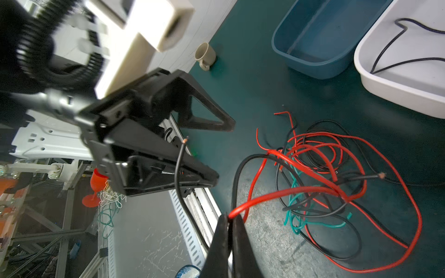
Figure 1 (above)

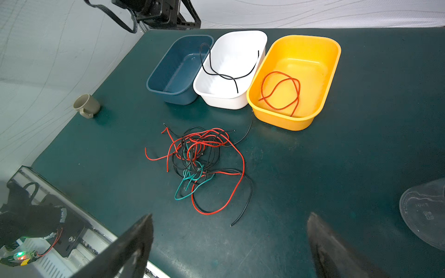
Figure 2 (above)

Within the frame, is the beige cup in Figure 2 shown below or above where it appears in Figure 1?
below

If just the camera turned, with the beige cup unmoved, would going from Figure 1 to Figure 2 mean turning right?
yes

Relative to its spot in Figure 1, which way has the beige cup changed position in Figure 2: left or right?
left

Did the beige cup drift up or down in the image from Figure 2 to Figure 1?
up

